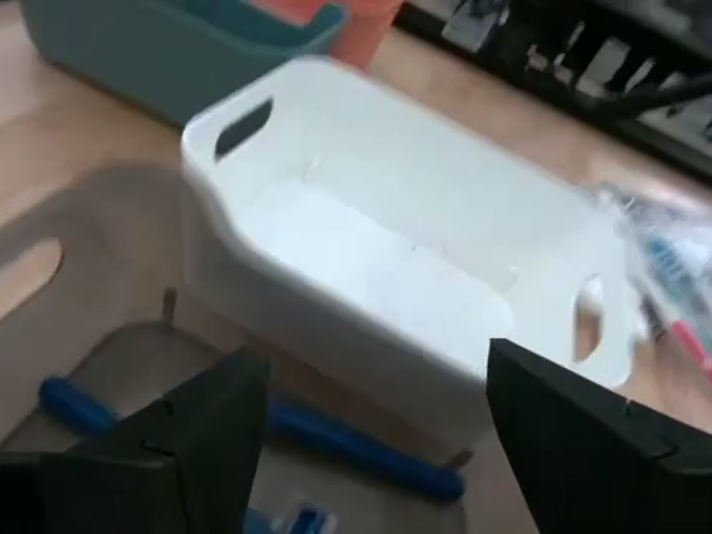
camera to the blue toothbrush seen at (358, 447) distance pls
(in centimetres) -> Maybe 20.0 centimetres.
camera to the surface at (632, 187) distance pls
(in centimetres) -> Maybe 51.9 centimetres.
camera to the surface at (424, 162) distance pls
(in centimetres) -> Maybe 28.3 centimetres.
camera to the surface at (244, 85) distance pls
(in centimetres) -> Maybe 26.8 centimetres.
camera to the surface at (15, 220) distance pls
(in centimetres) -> Maybe 13.1 centimetres.
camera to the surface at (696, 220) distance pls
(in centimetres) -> Maybe 38.0 centimetres.
